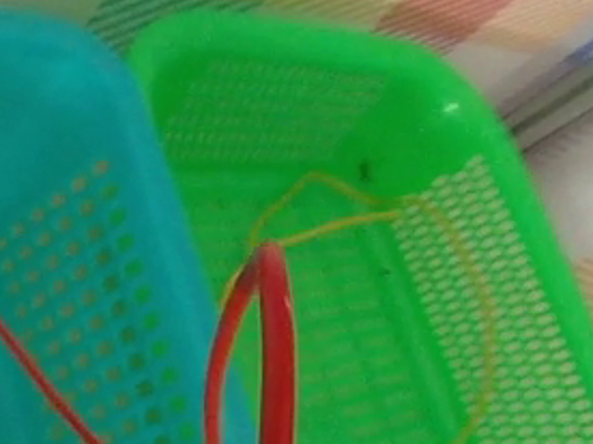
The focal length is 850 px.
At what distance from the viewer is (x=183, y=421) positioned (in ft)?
0.947

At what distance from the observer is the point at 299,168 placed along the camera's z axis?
51.1 centimetres

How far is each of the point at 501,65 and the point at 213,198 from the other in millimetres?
275

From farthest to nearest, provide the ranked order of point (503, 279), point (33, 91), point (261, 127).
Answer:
point (503, 279)
point (261, 127)
point (33, 91)

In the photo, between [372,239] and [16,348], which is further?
[372,239]

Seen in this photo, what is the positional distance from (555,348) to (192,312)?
25.4 centimetres

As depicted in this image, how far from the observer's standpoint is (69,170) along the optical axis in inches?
12.69

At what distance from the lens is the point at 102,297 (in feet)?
1.031

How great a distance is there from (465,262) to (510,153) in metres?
0.068

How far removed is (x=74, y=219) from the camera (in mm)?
324

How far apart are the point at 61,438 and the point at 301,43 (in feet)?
0.717

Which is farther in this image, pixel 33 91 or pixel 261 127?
pixel 261 127

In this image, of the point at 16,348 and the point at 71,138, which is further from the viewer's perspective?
the point at 16,348

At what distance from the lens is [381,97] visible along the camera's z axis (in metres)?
0.488

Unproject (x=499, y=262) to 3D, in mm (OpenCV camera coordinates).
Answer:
(116, 24, 491)

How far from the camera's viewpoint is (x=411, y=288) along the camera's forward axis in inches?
20.57

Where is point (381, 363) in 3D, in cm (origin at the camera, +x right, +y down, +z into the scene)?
(4.9, 8.4, 49.2)

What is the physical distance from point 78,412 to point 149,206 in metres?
0.087

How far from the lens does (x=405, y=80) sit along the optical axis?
482mm

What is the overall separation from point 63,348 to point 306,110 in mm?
203

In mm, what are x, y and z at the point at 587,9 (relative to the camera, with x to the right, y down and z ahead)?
(196, -143, 594)

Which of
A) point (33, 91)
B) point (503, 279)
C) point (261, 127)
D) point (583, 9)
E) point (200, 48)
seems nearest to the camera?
point (33, 91)

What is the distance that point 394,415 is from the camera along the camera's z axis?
18.89 inches
